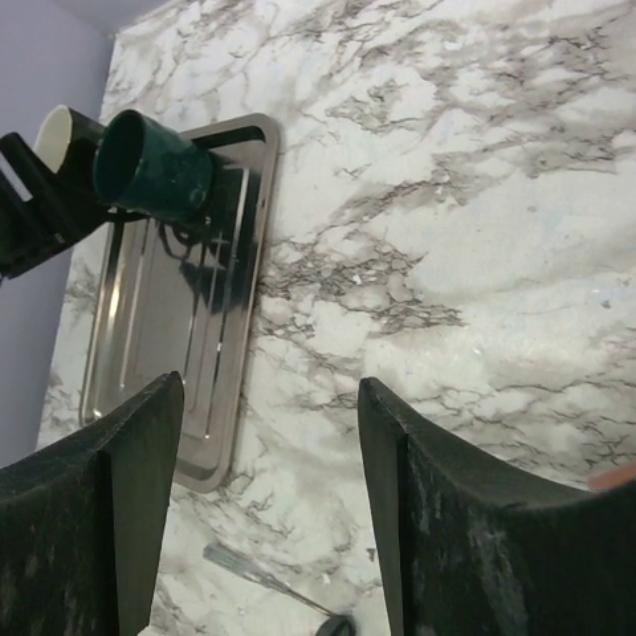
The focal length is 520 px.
Q1. In a per-half count of items, which half's total, right or left, does the shiny metal tray located at x=175, y=294 not add to?
A1. right

Q2. Swinging the camera left or right: which one points it more away from the shiny metal tray located at x=175, y=294?
A2. right

